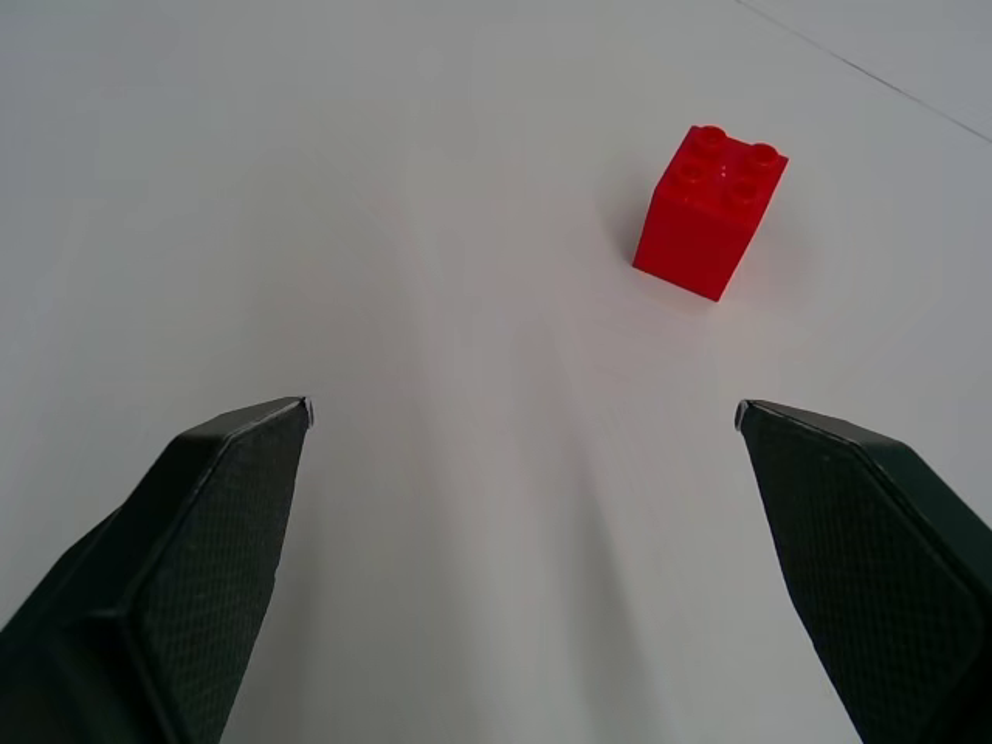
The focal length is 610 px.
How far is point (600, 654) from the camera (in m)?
0.144
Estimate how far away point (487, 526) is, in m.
0.161
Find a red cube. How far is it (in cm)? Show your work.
Position in the image: (718, 185)
Endpoints: (673, 281), (737, 141)
Apparent size = sqrt((737 - 673)^2 + (281 - 141)^2) = 154 px
Physical size: about 4.5 cm
Depth = focal length * physical size / apparent size = 610 * 4.5 / 154 = 17.8 cm
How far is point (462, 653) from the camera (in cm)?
14.5
